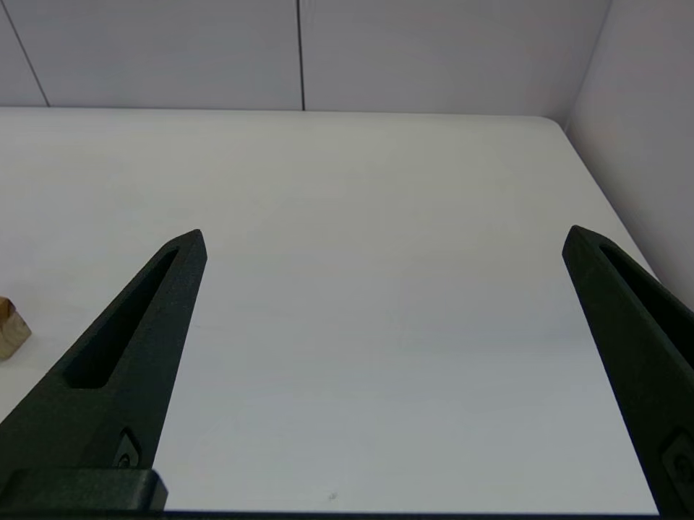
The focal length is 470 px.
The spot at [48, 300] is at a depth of 0.410 m.
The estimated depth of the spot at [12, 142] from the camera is 0.638 m.
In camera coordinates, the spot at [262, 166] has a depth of 0.589 m.
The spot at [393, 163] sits 0.594 m from the camera.
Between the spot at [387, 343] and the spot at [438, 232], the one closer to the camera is the spot at [387, 343].
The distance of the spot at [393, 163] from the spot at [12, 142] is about 0.527 m.
